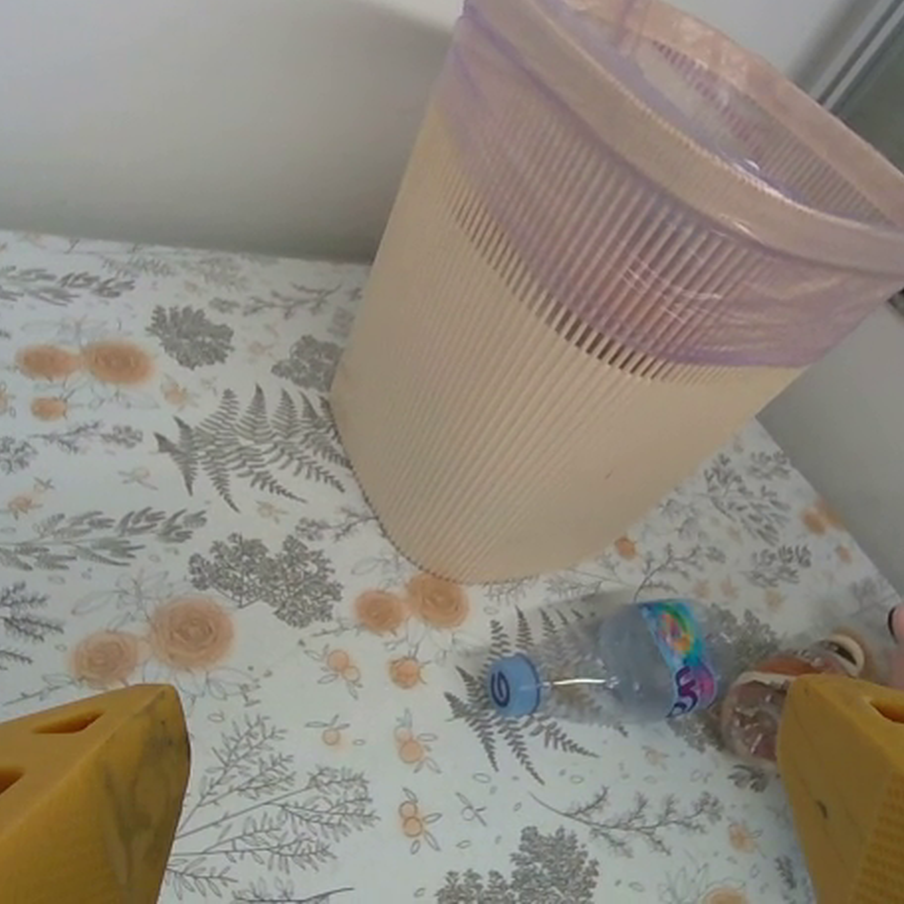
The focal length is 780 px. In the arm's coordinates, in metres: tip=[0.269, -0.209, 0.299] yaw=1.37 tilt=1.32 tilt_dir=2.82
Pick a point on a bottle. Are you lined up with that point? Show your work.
Bottle: pixel (655, 661)
Spot straight below the gripper: below the image
Offset right in the image ~ 0.226 m
Offset up in the image ~ 0.209 m
Image right, in the arm's axes = (cos(yaw), sin(yaw)) = (cos(1.37), sin(1.37)) = (0.199, 0.980)
Image up, in the arm's axes = (-sin(yaw), cos(yaw)) = (-0.980, 0.199)
Move = offset right * image right + offset up * image up = 0.226 * (0.199, 0.980) + 0.209 * (-0.980, 0.199) = (-0.160, 0.263) m
New position = tip + move = (0.269, -0.209) + (-0.160, 0.263) = (0.109, 0.054) m
Length of the move = sqrt((-0.160)**2 + 0.263**2) = 0.308 m
Lined up (within 0.02 m)? 0.308 >= 0.02, so no
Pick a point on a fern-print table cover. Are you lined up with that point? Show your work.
Fern-print table cover: pixel (100, 488)
Spot straight below the gripper: below the image
Offset right in the image ~ -0.100 m
Offset up in the image ~ 0.253 m
Image right, in the arm's axes = (cos(yaw), sin(yaw)) = (cos(1.37), sin(1.37)) = (0.199, 0.980)
Image up, in the arm's axes = (-sin(yaw), cos(yaw)) = (-0.980, 0.199)
Move = offset right * image right + offset up * image up = -0.100 * (0.199, 0.980) + 0.253 * (-0.980, 0.199) = (-0.268, -0.048) m
New position = tip + move = (0.269, -0.209) + (-0.268, -0.048) = (0.001, -0.257) m
Length of the move = sqrt((-0.268)**2 + (-0.048)**2) = 0.272 m
Lined up (within 0.02 m)? 0.272 >= 0.02, so no
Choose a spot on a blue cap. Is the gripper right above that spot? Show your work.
Blue cap: pixel (512, 675)
Spot straight below the gripper: below the image
Offset right in the image ~ 0.136 m
Offset up in the image ~ 0.183 m
Image right, in the arm's axes = (cos(yaw), sin(yaw)) = (cos(1.37), sin(1.37)) = (0.199, 0.980)
Image up, in the arm's axes = (-sin(yaw), cos(yaw)) = (-0.980, 0.199)
Move = offset right * image right + offset up * image up = 0.136 * (0.199, 0.980) + 0.183 * (-0.980, 0.199) = (-0.152, 0.170) m
New position = tip + move = (0.269, -0.209) + (-0.152, 0.170) = (0.117, -0.039) m
Length of the move = sqrt((-0.152)**2 + 0.170**2) = 0.228 m
Lined up (within 0.02 m)? 0.228 >= 0.02, so no
